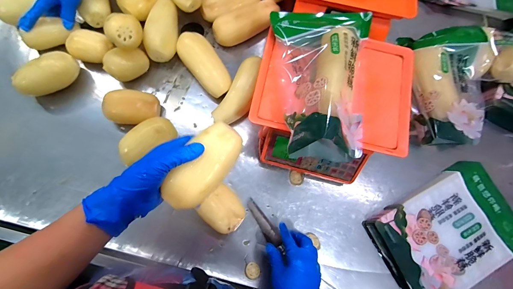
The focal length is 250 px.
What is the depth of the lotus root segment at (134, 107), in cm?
54.1
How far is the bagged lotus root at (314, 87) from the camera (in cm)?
42.1
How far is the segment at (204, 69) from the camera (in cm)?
56.9
